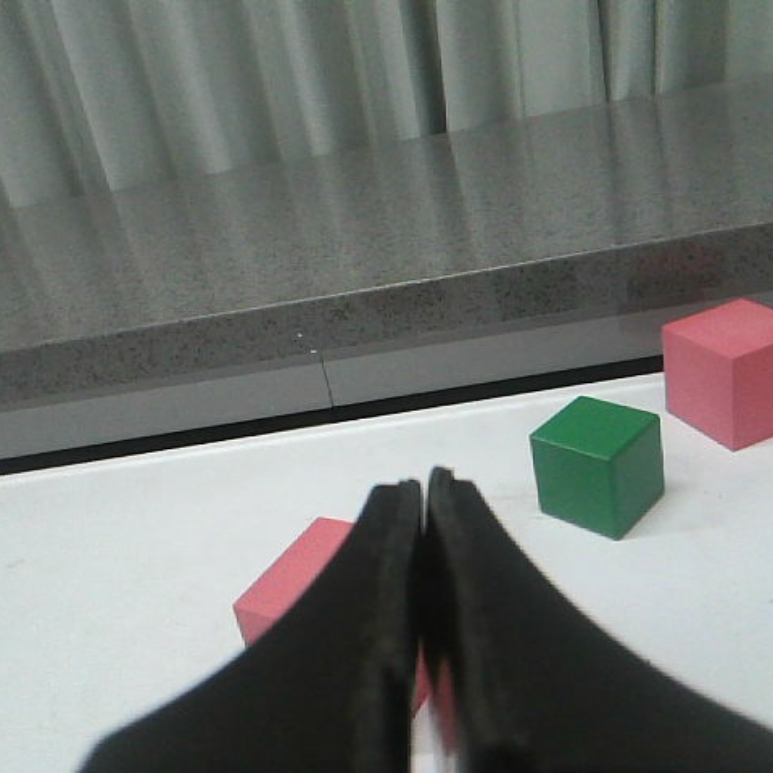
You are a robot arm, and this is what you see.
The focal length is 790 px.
Is the width of the green cube at x=598, y=454 above 30 millimeters?
=> Yes
I want to know how far the green cube at x=598, y=454 is from the camera. (in mm) No need to be exact.
=> 387 millimeters
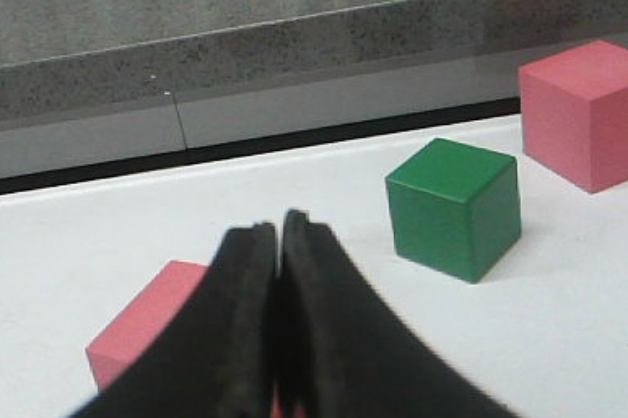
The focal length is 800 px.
I want to know how far the pink cube at x=597, y=100 is from the camera. (in mm) No need to be exact.
=> 431 millimeters
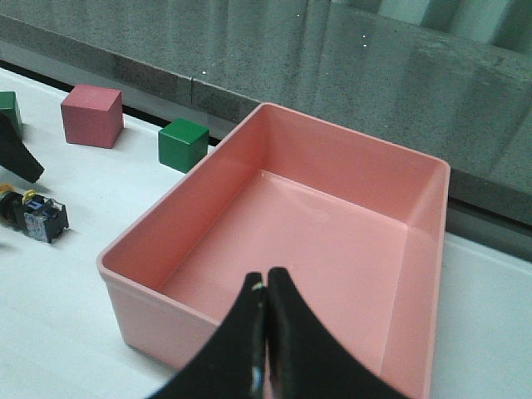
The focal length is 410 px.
I want to know how far the pink cube at x=91, y=110 is from the camera. (in mm) No need to be exact.
=> 534 millimeters
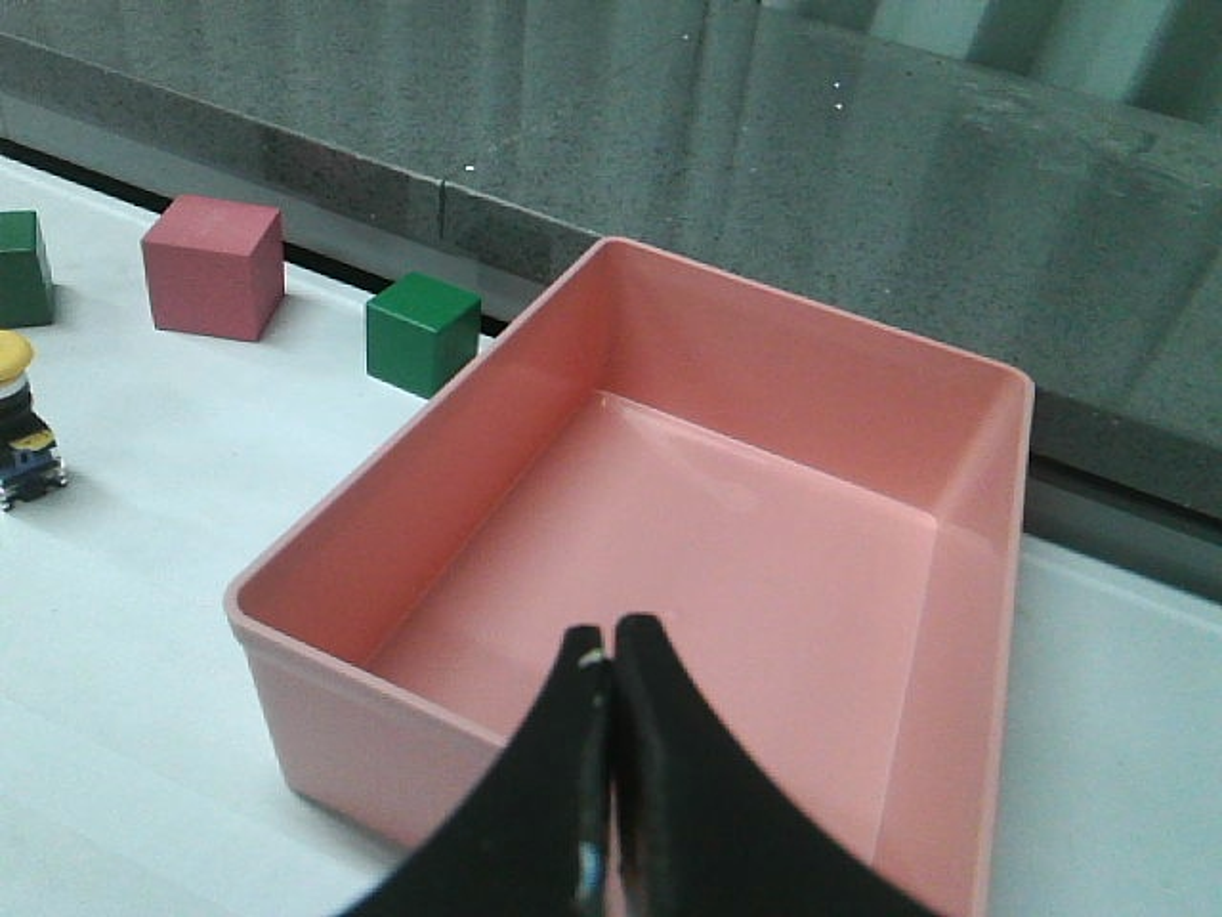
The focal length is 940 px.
I want to know how far the pink cube at x=214, y=253 is from the camera. (in mm) No need to be exact.
=> 535 millimeters
